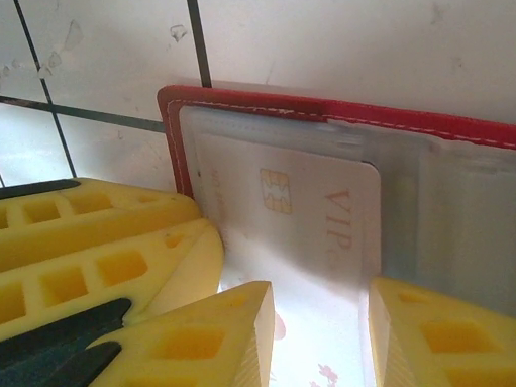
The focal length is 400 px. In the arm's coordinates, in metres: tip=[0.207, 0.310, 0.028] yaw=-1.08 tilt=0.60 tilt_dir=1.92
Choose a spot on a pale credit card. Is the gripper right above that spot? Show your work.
Pale credit card: at (292, 199)
Where the gripper would land: (336, 283)
Error right in the picture ~ -0.012 m
Error up in the picture ~ 0.020 m
Picture right, in the arm's axes = (cos(yaw), sin(yaw)) = (cos(-1.08), sin(-1.08)) = (0.471, -0.882)
Picture up, in the arm's axes = (-sin(yaw), cos(yaw)) = (0.882, 0.471)
Move = error right * picture right + error up * picture up = -0.012 * (0.471, -0.882) + 0.020 * (0.882, 0.471) = (0.012, 0.020) m
New position = tip + move = (0.207, 0.310) + (0.012, 0.020) = (0.219, 0.330) m
Distance to move = sqrt(0.012**2 + 0.020**2) = 0.023 m
Lined up (within 0.02 m)? 0.023 >= 0.02, so no
